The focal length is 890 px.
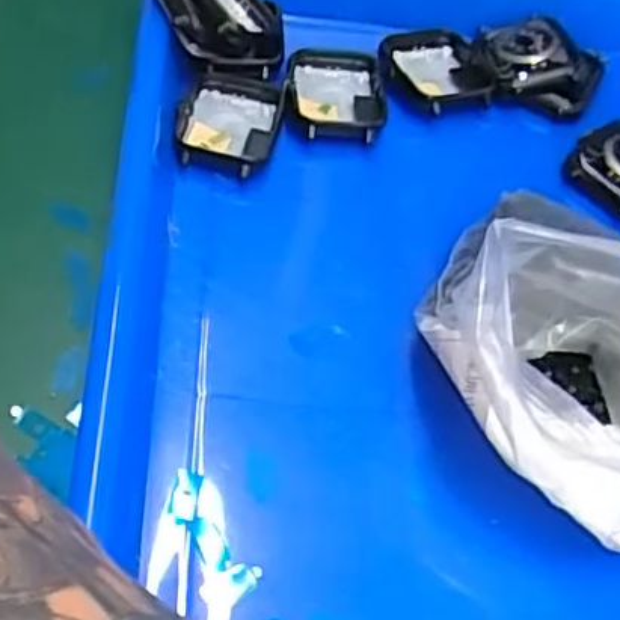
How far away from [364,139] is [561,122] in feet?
0.284

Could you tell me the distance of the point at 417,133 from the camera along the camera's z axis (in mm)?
356

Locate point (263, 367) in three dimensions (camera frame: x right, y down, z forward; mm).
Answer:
(-16, 19, 288)

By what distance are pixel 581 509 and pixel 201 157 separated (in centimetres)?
17.8

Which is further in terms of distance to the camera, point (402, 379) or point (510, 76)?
point (510, 76)

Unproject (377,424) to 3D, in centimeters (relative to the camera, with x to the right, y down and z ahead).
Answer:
(2.0, 3.6, 28.2)

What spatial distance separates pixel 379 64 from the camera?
36.4 centimetres

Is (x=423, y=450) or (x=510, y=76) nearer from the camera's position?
(x=423, y=450)

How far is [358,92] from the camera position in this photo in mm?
369

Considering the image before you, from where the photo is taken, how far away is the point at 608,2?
399 mm

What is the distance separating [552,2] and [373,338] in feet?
0.619

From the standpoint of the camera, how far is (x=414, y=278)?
1.017 feet

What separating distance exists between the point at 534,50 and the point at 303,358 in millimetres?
169

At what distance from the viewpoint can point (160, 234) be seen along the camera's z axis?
311 mm

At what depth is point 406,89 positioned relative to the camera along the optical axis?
369 mm

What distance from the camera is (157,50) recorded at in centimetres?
34.1

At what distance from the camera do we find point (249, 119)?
1.133 feet

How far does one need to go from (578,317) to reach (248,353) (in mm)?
103

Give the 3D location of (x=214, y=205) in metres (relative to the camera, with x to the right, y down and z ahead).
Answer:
(-0.036, -0.038, 0.324)

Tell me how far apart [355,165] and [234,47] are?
0.216ft
